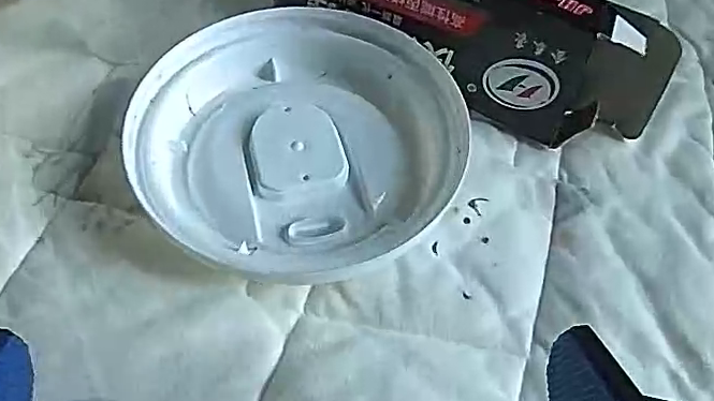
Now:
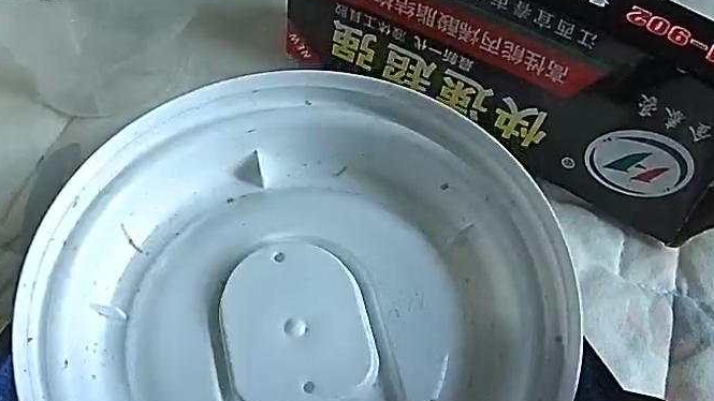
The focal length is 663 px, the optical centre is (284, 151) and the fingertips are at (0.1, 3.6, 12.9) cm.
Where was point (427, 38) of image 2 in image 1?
[371, 3]
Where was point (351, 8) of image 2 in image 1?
out of view
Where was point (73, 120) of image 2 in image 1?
[117, 66]
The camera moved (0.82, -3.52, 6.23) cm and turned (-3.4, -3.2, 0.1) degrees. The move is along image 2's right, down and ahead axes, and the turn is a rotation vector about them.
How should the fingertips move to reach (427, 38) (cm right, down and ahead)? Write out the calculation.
Match in image 1: (371, 3)
Lens distortion: small
With the camera's turn undone = (371, 3) rotated by (3.4, 3.2, -0.1) degrees = (410, -41)
Parallax in y = -41 - 38 = -79 px
Pixels from centre = -41 - 151 = -192 px
Depth = (focal length · move down - pixels from centre · move ahead) / parallax = (663 · (-3.52) - (-192) · 6.23) / (-79) = (-2333.76 - (-1196.16)) / (-79) = -1137.6 / (-79) = 14.4 cm
Right of the camera = (x - centre x) · depth / focal length = (427 - 284) · 14.4 / 663 = 3.1 cm
Down from the camera = (y - centre y) · depth / focal length = (38 - 151) · 14.4 / 663 = -2.5 cm
From the fingertips = (right, down, depth) - fingertips = (3.1, -2.5, 14.4) - (0.1, 3.6, 12.9) = (3.0, -6.1, 1.5) cm
Is that point where the fingertips would close? no
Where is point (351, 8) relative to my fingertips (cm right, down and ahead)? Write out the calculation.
Match in image 1: out of view, so can't triangulate
Depth by eye ≈ 14.4 cm
Right of the camera = (x - centre x) · depth / focal length = (351 - 284) · 14.4 / 663 = 1.5 cm
Down from the camera = (y - centre y) · depth / focal length = (8 - 151) · 14.4 / 663 = -3.1 cm
From the fingertips = (right, down, depth) - fingertips = (1.5, -3.1, 14.4) - (0.1, 3.6, 12.9) = (1.4, -6.7, 1.5) cm
Is that point where the fingertips would close? no
